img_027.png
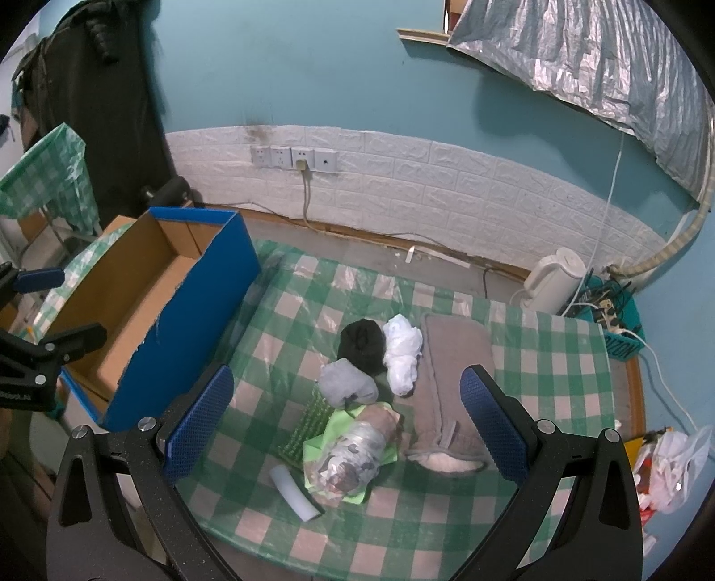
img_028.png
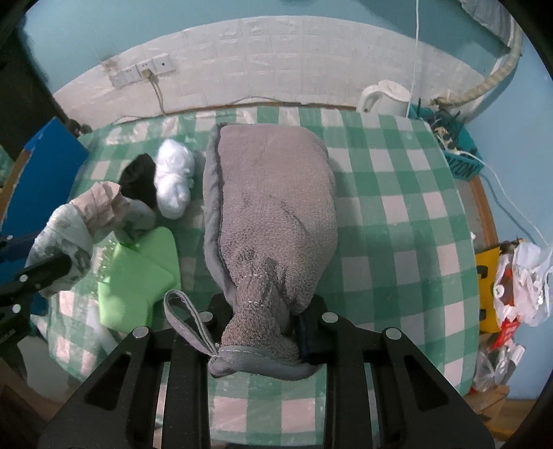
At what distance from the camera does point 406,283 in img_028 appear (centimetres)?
18.3
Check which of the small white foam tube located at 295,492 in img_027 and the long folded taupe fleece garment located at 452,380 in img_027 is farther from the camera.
long folded taupe fleece garment
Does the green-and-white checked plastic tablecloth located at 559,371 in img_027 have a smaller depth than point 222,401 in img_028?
no
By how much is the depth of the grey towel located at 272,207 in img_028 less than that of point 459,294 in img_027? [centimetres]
26.6
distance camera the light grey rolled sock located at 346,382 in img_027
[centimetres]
26.6
